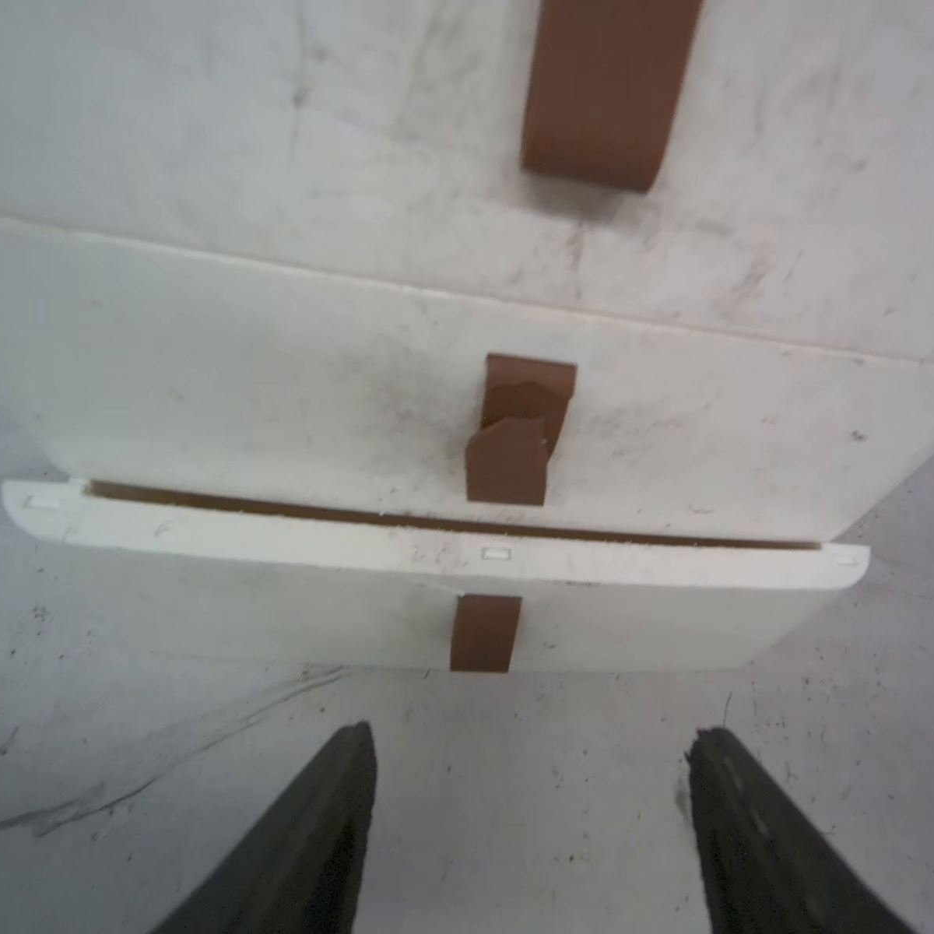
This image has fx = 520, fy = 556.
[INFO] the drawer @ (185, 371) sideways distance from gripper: left by 3 inches
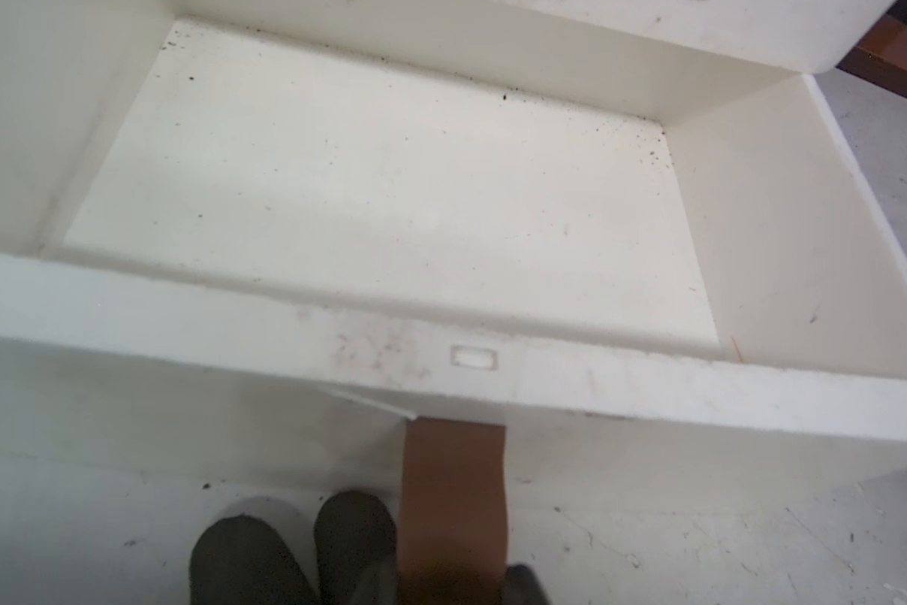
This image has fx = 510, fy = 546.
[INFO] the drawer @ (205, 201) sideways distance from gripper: left by 3 inches
